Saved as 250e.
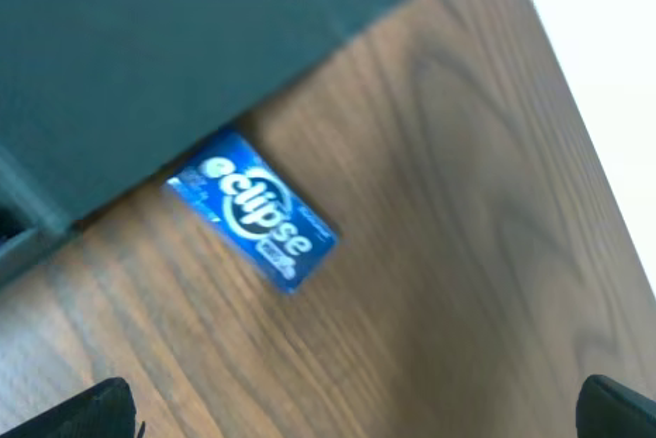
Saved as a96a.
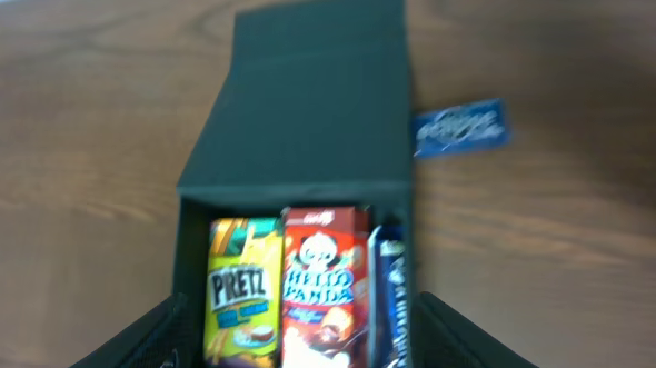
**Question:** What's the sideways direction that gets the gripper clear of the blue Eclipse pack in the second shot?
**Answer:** left

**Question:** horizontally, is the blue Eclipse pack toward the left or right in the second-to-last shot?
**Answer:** left

